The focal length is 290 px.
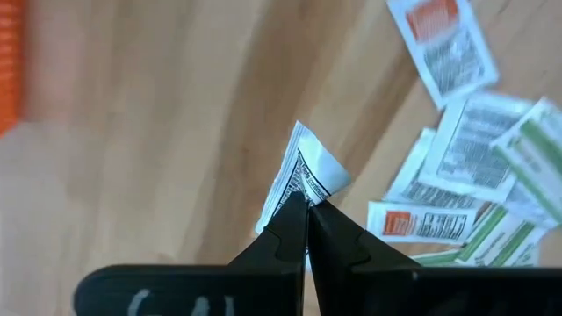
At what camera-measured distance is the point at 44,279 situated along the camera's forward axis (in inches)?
9.41

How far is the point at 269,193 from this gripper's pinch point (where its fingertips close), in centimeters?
7.7

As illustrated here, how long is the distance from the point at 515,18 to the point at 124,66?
0.661ft

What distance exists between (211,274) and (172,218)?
7.15 inches

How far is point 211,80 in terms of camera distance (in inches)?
6.21

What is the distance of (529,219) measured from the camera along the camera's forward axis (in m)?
0.17

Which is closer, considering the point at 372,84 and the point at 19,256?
the point at 372,84

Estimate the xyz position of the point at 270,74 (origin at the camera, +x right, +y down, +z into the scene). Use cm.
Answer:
(-0.7, -4.7, 15.4)

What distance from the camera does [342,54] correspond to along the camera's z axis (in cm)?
14.6

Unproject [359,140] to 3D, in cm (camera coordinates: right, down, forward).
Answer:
(4.4, -1.2, 16.4)

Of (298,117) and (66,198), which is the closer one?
(298,117)

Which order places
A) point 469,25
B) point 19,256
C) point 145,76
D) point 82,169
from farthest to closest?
1. point 19,256
2. point 82,169
3. point 145,76
4. point 469,25

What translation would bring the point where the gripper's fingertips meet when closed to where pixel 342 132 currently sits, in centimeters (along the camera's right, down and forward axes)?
(2.4, -3.5, 5.4)

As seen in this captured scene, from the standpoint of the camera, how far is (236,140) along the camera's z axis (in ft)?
0.56

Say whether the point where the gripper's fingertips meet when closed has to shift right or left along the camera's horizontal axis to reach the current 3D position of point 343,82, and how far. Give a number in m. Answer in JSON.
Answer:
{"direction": "right", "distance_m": 0.022}

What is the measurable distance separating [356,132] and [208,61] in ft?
0.30

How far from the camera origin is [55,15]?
0.494 ft

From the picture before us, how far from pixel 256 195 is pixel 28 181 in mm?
163

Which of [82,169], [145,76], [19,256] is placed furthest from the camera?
[19,256]

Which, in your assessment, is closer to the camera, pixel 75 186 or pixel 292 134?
pixel 292 134

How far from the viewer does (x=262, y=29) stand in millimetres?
145

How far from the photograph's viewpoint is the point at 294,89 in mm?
156

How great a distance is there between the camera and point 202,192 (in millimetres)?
189

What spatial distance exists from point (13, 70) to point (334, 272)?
0.20 m

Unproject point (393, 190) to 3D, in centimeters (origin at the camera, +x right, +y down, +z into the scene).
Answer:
(6.8, 1.9, 17.4)

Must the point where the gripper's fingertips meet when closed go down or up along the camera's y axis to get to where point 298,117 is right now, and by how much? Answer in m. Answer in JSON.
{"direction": "up", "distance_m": 0.044}

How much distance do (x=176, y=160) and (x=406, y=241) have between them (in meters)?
0.16
